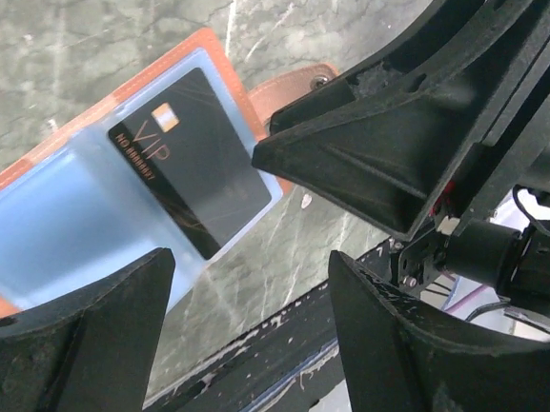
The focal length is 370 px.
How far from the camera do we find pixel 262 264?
0.246 metres

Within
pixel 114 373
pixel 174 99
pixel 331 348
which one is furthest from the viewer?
pixel 331 348

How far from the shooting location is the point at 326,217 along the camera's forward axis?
277 mm

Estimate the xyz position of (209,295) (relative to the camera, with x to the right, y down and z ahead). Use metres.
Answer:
(-0.040, 0.054, 0.223)

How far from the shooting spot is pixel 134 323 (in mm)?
110

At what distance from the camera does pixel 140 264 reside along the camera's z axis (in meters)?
0.119

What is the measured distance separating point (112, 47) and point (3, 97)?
0.047m

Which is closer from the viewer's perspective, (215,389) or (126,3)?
(126,3)

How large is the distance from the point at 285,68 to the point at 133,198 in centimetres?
11.7

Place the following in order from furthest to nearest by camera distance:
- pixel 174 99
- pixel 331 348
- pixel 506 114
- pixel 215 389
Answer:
pixel 331 348, pixel 215 389, pixel 174 99, pixel 506 114

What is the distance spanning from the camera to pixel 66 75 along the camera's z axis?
5.87 inches

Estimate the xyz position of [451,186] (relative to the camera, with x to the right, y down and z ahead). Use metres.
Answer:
(0.073, -0.008, 0.157)

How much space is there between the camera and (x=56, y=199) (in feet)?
0.487

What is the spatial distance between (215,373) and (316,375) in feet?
0.350

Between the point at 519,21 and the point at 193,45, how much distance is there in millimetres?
131

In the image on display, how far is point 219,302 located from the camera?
0.230 meters

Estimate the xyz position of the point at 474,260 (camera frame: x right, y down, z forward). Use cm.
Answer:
(19.3, 5.3, 36.4)

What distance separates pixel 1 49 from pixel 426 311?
166mm

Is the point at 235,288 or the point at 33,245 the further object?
the point at 235,288

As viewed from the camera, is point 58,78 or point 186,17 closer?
point 58,78

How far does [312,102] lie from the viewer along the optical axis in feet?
0.618

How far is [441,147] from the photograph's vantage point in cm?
14.7

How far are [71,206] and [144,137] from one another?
4.3 cm
